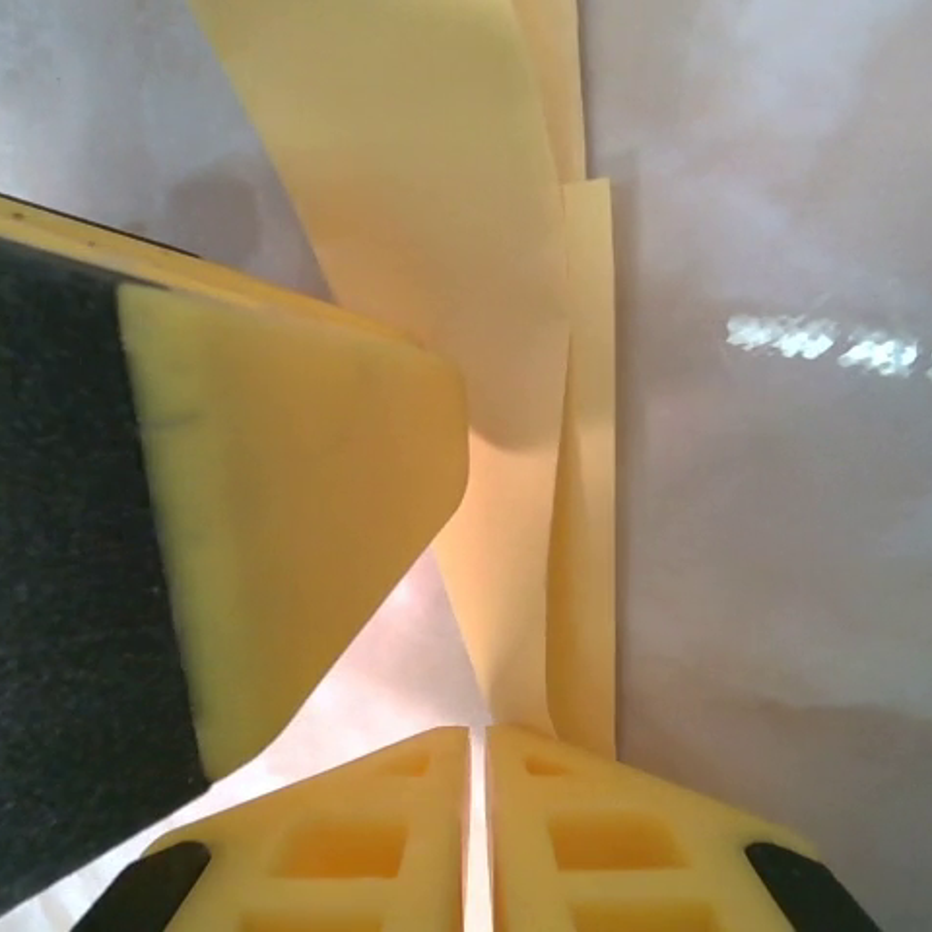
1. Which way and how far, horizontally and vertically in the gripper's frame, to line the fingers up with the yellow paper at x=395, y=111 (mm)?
The gripper should go 10 millimetres left and 72 millimetres up.
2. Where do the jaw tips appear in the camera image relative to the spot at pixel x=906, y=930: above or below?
In the camera image, the jaw tips are above the spot at pixel x=906, y=930.
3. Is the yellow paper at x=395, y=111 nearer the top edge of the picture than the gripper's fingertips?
Yes.
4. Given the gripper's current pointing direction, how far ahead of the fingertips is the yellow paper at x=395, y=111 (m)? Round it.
I'd say 0.03 metres.
